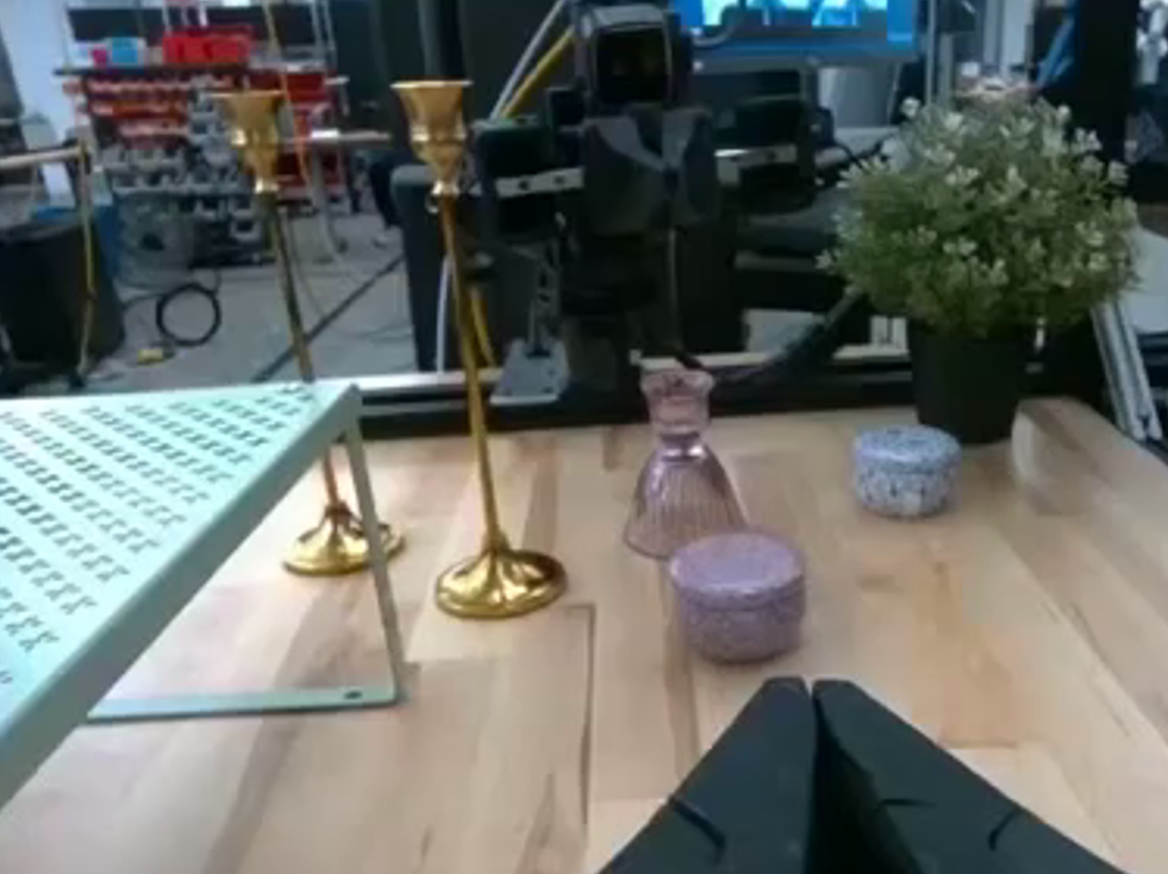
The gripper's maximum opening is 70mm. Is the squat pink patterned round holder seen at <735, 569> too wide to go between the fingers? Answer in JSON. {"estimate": false}
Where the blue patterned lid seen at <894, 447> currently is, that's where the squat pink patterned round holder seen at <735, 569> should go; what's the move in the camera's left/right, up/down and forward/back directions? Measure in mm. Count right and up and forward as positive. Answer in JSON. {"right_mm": 92, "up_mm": 66, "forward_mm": 129}
